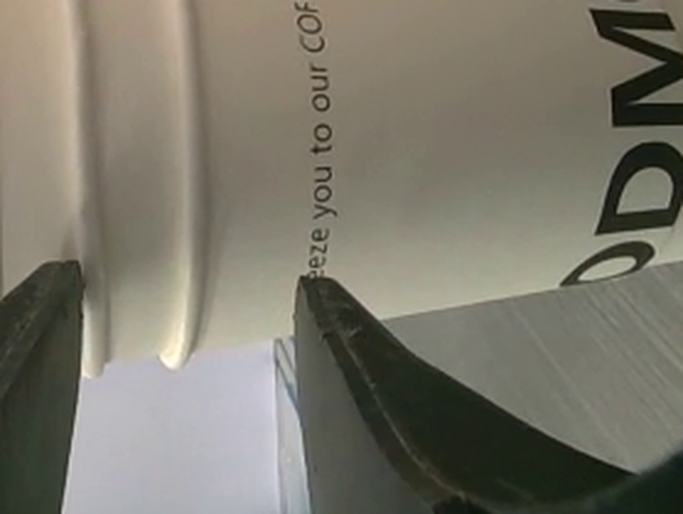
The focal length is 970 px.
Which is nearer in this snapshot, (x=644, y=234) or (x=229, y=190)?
(x=229, y=190)

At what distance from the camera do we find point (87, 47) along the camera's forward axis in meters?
0.140

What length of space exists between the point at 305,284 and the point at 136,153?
0.108 ft

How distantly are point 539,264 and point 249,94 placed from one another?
0.071 m

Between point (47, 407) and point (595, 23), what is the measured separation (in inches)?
4.79

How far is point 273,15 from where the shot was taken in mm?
153

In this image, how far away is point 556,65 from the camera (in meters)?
0.174

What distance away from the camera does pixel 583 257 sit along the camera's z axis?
0.193 m

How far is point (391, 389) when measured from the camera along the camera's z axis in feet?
0.318

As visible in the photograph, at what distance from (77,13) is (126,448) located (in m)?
0.617

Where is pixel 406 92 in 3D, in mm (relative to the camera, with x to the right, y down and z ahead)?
(10, -27, 160)

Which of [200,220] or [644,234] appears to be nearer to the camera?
[200,220]

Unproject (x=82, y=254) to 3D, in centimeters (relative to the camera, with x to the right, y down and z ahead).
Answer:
(-4.0, 0.0, 14.5)

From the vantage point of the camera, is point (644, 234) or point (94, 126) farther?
point (644, 234)

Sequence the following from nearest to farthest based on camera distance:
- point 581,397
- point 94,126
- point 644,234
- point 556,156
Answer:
point 94,126
point 556,156
point 644,234
point 581,397

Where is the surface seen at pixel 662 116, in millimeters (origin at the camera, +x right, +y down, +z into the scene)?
(58, -26, 184)

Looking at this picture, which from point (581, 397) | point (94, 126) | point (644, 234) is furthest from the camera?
point (581, 397)

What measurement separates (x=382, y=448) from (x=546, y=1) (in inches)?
4.79

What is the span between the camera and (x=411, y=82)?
16.1 centimetres

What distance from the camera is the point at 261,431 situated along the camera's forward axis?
0.756m

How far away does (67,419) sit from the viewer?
13.3 cm

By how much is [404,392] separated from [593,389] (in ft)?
0.654

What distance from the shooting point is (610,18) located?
0.183 meters
